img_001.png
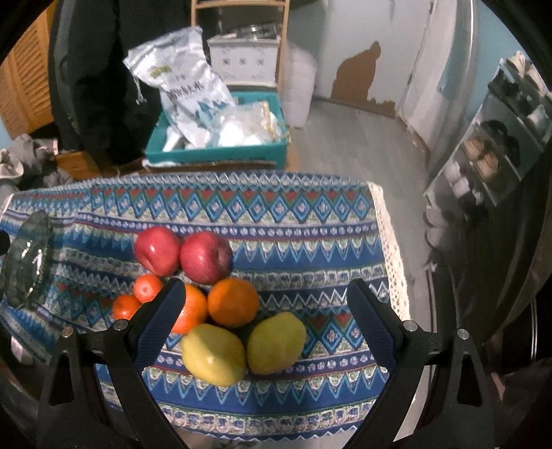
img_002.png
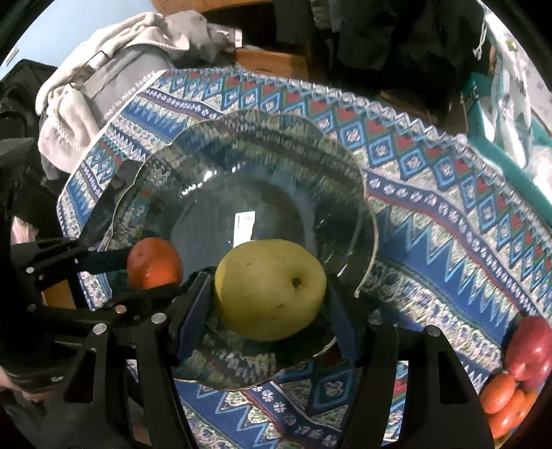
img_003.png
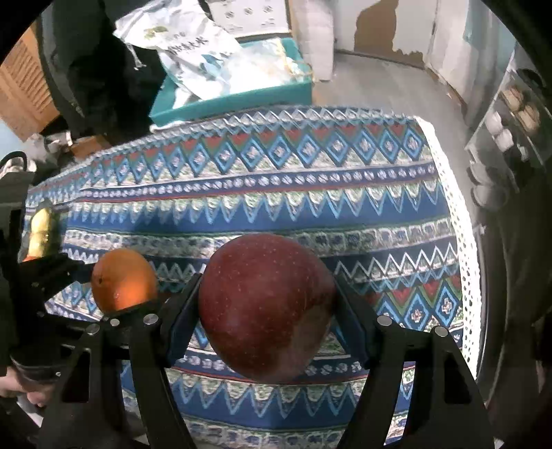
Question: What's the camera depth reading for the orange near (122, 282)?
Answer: 5.2 inches

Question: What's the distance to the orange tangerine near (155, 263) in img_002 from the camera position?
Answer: 5.4 inches

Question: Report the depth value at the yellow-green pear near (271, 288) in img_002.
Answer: 3.6 inches

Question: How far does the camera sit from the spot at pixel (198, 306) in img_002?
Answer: 3.6 inches

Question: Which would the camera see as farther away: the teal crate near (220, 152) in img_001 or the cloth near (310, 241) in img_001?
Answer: the teal crate

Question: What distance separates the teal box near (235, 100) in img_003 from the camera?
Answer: 14.2 inches

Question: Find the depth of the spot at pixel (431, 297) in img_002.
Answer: 4.7 inches

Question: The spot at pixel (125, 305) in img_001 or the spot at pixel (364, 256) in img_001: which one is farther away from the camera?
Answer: the spot at pixel (364, 256) in img_001

